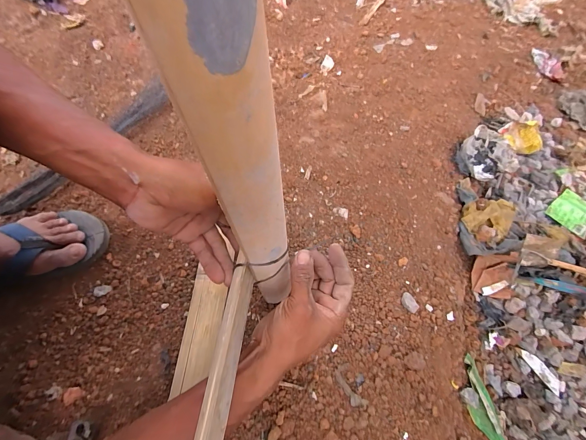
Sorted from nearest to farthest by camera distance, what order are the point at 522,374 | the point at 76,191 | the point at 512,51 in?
1. the point at 522,374
2. the point at 76,191
3. the point at 512,51

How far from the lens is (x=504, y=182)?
0.579 metres

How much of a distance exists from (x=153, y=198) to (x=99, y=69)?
673 mm

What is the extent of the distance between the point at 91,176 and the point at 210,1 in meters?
0.224

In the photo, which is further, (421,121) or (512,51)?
(512,51)

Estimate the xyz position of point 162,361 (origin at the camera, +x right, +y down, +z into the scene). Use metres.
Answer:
(-0.181, 0.197, 0.401)

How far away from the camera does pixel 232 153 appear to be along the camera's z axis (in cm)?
13.5

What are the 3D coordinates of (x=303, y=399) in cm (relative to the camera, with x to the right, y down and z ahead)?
(1.3, 22.6, 36.2)

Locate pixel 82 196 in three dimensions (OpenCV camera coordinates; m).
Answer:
(-0.392, -0.044, 0.542)

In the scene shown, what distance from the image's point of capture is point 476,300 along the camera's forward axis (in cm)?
46.9

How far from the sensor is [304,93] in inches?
26.09

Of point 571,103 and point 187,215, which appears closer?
point 187,215

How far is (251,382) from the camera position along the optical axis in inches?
10.76

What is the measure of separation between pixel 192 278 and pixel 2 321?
11.58 inches

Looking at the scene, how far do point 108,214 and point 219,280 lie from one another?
1.118 ft

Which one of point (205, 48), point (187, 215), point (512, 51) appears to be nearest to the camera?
point (205, 48)

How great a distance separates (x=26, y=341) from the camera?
17.00 inches

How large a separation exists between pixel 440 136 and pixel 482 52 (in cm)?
35.8

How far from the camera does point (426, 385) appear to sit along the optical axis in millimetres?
380

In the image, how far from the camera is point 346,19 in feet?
2.912

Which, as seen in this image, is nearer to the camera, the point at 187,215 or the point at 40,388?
the point at 187,215

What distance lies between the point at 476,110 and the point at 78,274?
82.9 centimetres

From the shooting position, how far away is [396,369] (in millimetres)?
387
